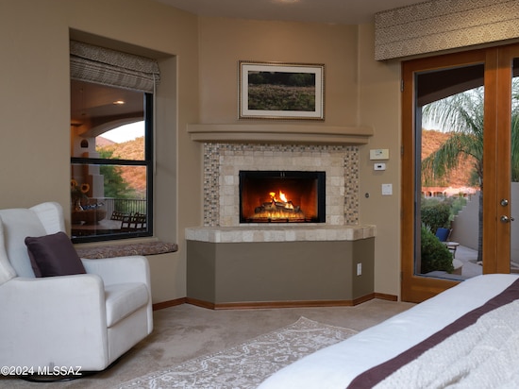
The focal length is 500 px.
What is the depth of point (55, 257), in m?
2.982
